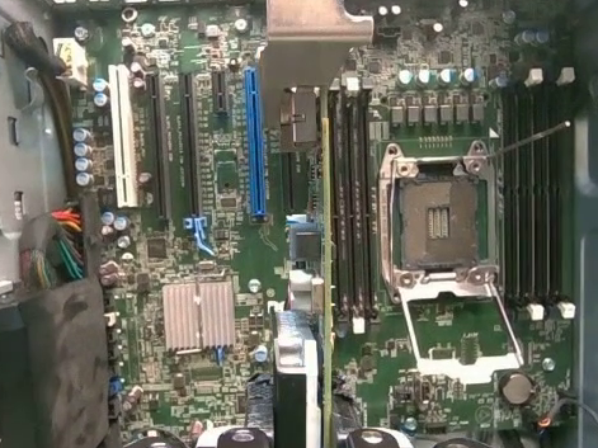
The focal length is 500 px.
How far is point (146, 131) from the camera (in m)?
0.316
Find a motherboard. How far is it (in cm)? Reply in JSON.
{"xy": [448, 230], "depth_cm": 32.5}
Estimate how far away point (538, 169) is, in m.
0.320
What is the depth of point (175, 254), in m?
0.322
